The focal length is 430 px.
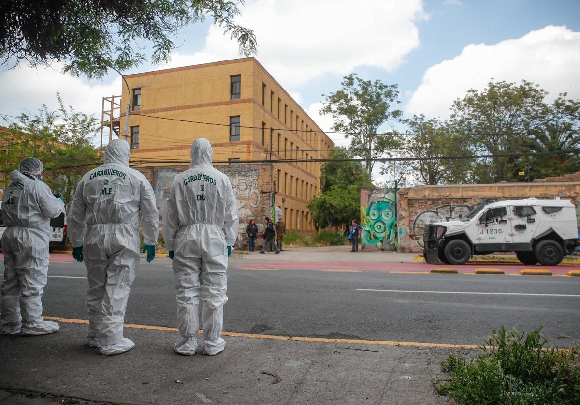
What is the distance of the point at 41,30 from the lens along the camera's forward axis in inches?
191

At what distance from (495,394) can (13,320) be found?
465 cm

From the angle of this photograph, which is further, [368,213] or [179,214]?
[368,213]

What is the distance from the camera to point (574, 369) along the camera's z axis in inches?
117

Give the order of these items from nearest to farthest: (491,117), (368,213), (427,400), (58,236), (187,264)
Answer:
(427,400) → (187,264) → (58,236) → (368,213) → (491,117)

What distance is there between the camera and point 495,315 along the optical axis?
19.0ft

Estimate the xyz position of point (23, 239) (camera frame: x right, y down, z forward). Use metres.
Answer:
(-2.85, 0.40, 4.65)

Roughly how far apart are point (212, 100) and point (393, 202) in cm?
1796

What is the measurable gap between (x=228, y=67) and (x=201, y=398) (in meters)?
33.2

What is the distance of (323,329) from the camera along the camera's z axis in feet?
16.6

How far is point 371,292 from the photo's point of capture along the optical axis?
7.56 meters

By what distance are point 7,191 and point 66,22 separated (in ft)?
6.80

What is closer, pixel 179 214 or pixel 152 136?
pixel 179 214

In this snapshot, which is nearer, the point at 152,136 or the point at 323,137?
the point at 152,136

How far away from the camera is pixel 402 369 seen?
140 inches

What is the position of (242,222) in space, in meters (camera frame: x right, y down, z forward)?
(-2.77, 1.18, 25.31)

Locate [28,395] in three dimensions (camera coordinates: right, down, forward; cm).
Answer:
(-185, 136, 308)

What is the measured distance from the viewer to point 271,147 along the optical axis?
28.3 m

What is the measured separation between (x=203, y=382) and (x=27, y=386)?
4.26 feet

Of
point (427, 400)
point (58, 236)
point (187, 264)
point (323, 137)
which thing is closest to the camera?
point (427, 400)

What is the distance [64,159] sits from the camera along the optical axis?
21734mm

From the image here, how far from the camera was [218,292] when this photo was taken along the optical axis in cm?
399

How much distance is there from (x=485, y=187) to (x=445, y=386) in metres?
19.9
